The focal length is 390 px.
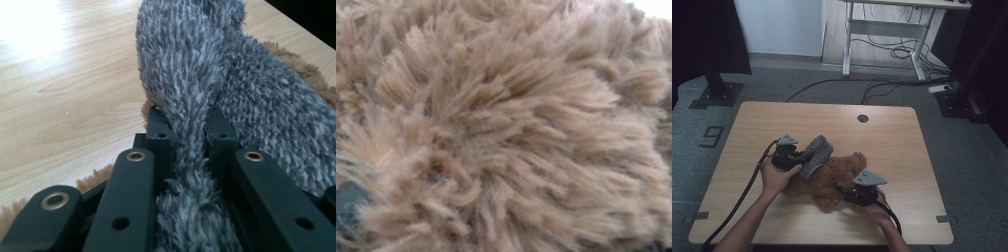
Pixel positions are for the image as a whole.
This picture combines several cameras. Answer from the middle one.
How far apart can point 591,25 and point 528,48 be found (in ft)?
0.045

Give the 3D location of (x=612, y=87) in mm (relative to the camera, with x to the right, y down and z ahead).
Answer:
(21, -7, 79)

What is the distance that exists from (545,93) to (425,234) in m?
0.034

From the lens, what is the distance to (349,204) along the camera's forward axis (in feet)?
0.234

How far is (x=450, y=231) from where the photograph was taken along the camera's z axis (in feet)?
0.211

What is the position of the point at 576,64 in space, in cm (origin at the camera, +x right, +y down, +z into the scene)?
(1.3, -1.2, 7.7)

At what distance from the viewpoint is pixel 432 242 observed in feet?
0.209

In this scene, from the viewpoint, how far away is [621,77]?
80mm

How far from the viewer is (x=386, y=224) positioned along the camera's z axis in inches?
2.55

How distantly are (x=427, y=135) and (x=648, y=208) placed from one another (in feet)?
0.135

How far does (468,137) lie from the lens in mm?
71

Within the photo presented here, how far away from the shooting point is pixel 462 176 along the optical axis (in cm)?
6.8

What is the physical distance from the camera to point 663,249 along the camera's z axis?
0.073 m

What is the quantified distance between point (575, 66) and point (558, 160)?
0.062 ft

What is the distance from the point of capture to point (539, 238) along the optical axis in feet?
0.215

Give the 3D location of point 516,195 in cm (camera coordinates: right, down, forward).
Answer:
(0.2, 1.2, 6.7)
